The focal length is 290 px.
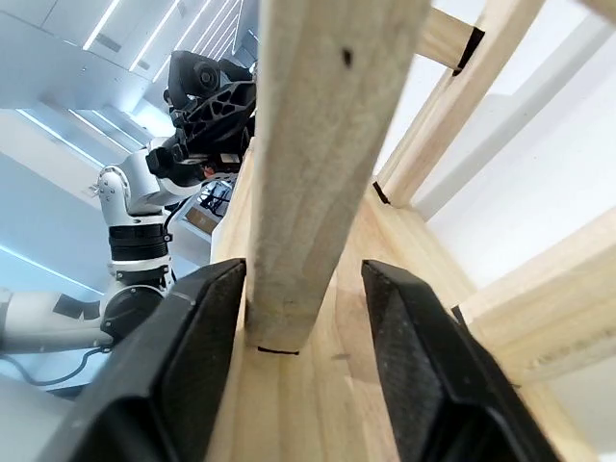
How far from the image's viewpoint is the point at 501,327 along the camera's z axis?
9.1 centimetres

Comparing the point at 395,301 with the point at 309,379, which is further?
the point at 309,379

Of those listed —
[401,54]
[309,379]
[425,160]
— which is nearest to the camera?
[401,54]

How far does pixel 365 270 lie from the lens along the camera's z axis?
0.098 m

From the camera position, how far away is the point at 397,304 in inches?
2.82

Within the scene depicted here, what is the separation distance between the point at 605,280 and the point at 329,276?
0.224 ft

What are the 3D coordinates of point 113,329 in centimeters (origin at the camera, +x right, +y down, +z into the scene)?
(-22.9, 9.7, 34.6)

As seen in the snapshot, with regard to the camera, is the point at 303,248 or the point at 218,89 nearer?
the point at 303,248

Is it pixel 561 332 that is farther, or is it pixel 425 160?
pixel 425 160

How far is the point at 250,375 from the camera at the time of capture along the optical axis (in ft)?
0.305

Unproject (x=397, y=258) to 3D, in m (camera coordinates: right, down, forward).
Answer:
(0.054, 0.006, 0.172)

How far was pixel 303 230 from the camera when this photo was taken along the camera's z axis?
71mm

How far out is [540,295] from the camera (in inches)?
3.21

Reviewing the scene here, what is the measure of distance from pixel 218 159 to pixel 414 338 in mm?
267

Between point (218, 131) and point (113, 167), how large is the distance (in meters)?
0.166

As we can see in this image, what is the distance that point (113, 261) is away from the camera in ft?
1.184

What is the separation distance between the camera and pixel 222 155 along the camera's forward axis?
0.912 ft

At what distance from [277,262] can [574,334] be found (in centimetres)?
8.4

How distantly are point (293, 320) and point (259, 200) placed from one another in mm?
43

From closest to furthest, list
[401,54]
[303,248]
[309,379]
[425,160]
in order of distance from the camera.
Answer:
[401,54]
[303,248]
[309,379]
[425,160]

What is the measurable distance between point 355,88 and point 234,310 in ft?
0.224

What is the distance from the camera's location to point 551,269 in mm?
81

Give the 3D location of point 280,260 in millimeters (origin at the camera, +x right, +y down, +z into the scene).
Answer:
(-7, 3, 76)
